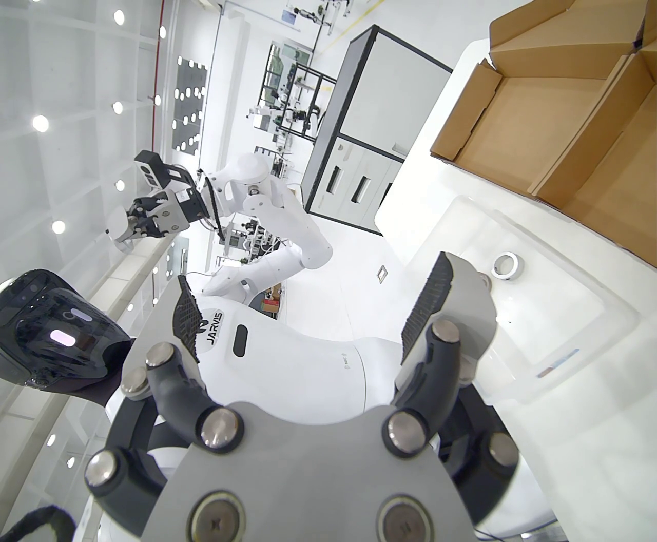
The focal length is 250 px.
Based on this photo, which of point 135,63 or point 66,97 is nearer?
point 66,97

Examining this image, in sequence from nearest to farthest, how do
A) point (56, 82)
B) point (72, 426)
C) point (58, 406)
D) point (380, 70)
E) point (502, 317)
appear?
point (502, 317) → point (380, 70) → point (56, 82) → point (58, 406) → point (72, 426)

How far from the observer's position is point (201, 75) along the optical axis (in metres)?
4.637

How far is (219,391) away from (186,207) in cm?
30.0

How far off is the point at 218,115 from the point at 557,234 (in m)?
5.919

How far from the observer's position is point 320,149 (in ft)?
3.438

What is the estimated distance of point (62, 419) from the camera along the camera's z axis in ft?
11.400

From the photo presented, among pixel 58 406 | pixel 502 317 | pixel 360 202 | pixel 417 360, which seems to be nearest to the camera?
pixel 417 360

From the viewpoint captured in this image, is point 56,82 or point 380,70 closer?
point 380,70

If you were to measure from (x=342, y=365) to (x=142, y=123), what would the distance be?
610.7 cm

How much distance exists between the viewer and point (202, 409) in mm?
63

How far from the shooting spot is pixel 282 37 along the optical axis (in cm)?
427.7

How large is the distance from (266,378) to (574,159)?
57.1 centimetres

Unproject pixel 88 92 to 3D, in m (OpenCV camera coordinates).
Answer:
(-3.317, -2.521, 3.382)

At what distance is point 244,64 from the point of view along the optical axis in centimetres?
447.7

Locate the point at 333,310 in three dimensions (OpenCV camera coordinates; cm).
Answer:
(21.8, 59.5, 310.9)

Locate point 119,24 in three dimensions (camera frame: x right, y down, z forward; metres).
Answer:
(-2.978, -3.656, 3.414)

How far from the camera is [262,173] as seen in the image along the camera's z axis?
430 mm

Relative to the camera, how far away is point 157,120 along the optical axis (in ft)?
16.227

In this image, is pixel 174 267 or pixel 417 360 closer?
pixel 417 360

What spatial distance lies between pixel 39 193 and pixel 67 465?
432.8 centimetres

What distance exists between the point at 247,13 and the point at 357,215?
5.317 metres

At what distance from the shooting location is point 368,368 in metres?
0.507
